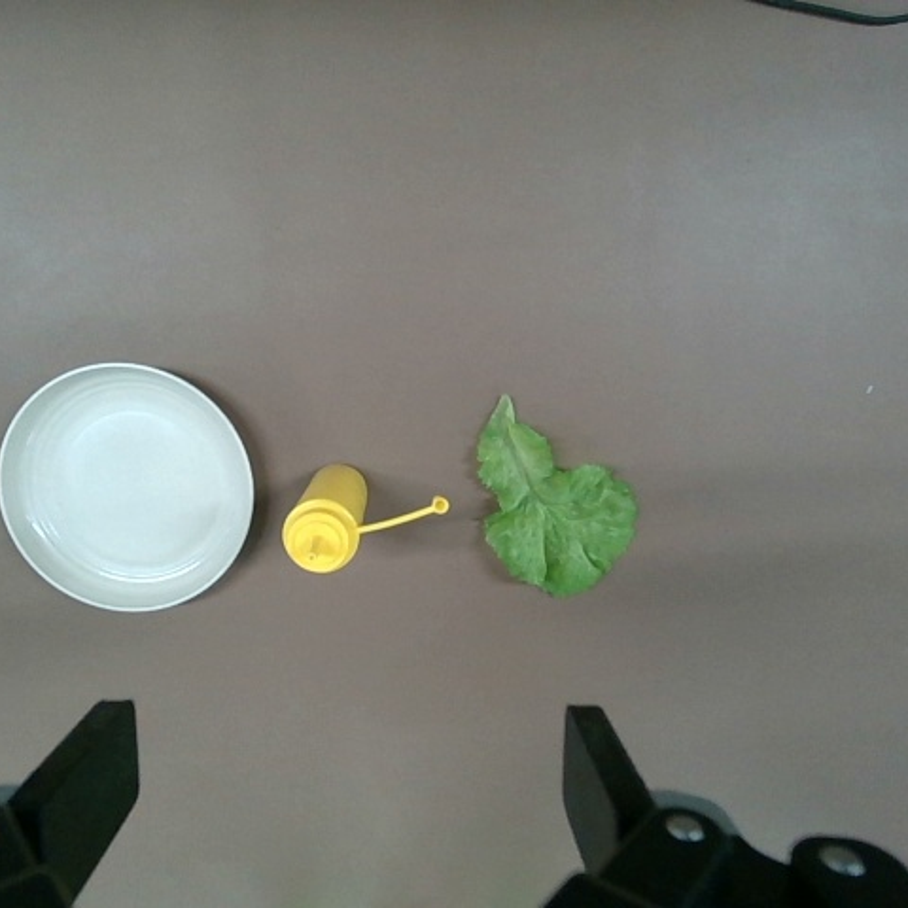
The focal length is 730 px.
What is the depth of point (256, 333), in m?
0.572
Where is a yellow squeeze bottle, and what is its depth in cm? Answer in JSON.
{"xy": [322, 528], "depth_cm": 44.5}
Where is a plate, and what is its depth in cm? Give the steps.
Location: (125, 481)
Edges: (124, 364), (124, 610)
Size in the image = 610 − 364 = 246 px
Actual size ≈ 19.6 cm
Depth = focal length × actual size / size in the image = 730 × 19.6 / 246 = 58.2 cm
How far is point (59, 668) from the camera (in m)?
0.617
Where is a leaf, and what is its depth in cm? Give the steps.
Location: (562, 524)
Edges: (479, 463), (614, 561)
Size in the image = √((614 − 479)² + (561 − 463)²) = 167 px
Actual size ≈ 13.9 cm
Depth = focal length × actual size / size in the image = 730 × 13.9 / 167 = 60.8 cm
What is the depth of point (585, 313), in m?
0.574
